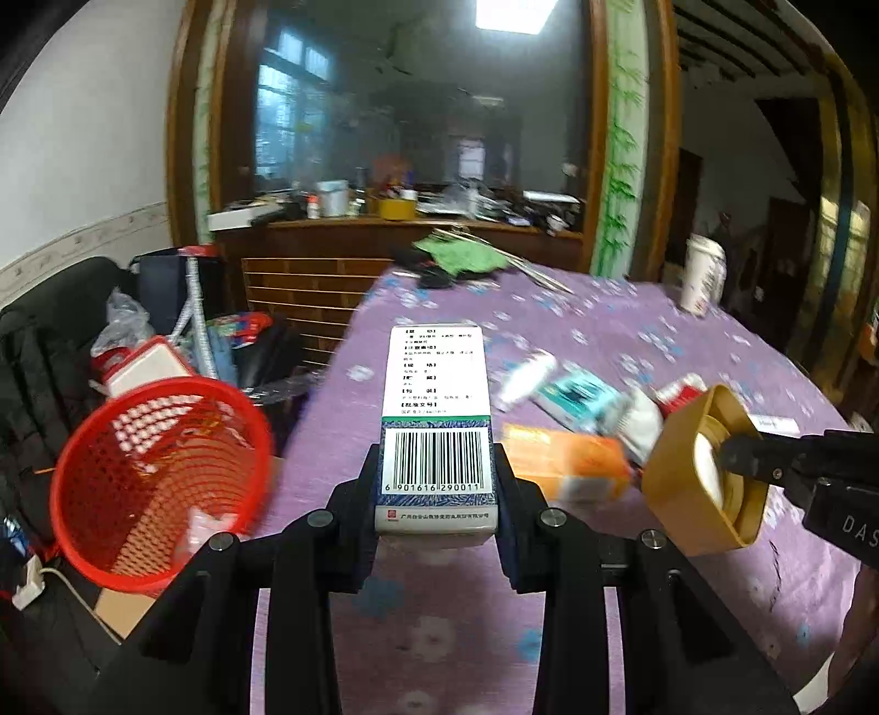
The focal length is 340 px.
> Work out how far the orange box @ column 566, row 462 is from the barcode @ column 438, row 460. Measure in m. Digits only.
0.161
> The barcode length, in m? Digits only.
0.030
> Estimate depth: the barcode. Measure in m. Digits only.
0.094
